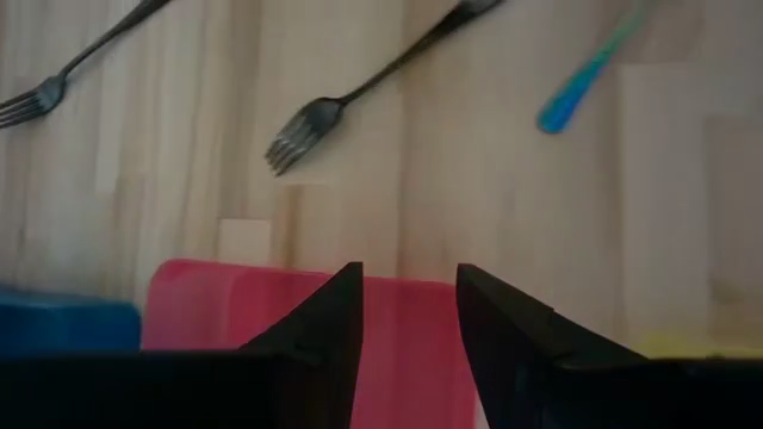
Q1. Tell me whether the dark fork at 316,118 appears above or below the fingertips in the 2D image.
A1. above

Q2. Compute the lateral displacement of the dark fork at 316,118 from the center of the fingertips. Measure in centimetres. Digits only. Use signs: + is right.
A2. -5.8

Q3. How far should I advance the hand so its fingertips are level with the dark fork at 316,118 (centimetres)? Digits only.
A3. 18.1

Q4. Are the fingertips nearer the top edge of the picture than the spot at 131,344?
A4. yes

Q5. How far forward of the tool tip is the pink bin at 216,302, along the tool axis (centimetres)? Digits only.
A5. 14.7

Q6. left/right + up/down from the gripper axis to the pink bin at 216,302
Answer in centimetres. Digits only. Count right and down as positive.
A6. (-13.3, 9.9)

